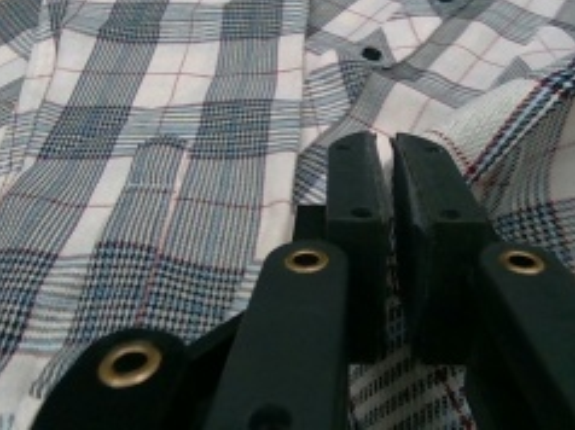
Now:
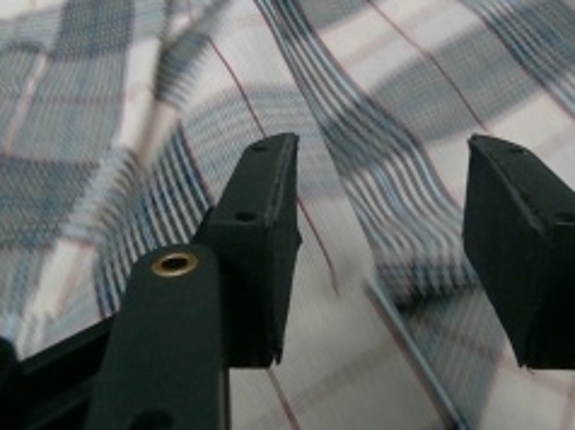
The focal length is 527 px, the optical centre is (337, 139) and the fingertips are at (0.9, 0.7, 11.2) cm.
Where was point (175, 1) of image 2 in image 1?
[305, 113]
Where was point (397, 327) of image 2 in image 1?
out of view
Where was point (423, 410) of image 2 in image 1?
out of view
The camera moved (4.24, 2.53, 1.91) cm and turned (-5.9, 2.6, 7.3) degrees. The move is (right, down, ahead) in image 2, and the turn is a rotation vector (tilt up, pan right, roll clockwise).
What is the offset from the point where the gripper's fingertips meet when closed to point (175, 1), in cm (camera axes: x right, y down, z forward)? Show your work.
In image 1: (305, 113)
Lens distortion: small
With the camera's turn undone = (305, 113) rotated by (5.9, -2.6, -7.3) degrees = (274, 64)
Shift in x = 274 - 175 = 99 px
Pixels from centre = 274 - 337 = -63 px
Depth = (focal length * move right - pixels from centre * move ahead) / shift = (527 * 4.24 - (-63) * 1.91) / 99 = (2234.48 - (-120.33)) / 99 = 2354.81 / 99 = 23.8 cm
Right of the camera = (x - centre x) * depth / focal length = (175 - 337) * 23.8 / 527 = -7.3 cm
Down from the camera = (y - centre y) * depth / focal length = (1 - 139) * 23.8 / 527 = -6.2 cm
From the fingertips = (right, down, depth) - fingertips = (-7.3, -6.2, 23.8) - (0.9, 0.7, 11.2) = (-8.2, -6.9, 12.6) cm
Would closing now pinch that exact spot? no
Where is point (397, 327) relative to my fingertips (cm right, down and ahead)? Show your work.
In image 1: out of view, so can't triangulate
Estimated depth ~ 14.3 cm
Right of the camera = (x - centre x) * depth / focal length = (397 - 337) * 14.3 / 527 = 1.6 cm
Down from the camera = (y - centre y) * depth / focal length = (327 - 139) * 14.3 / 527 = 5.1 cm
From the fingertips = (right, down, depth) - fingertips = (1.6, 5.1, 14.3) - (0.9, 0.7, 11.2) = (0.7, 4.4, 3.1) cm
Would closing now pinch that exact spot? no
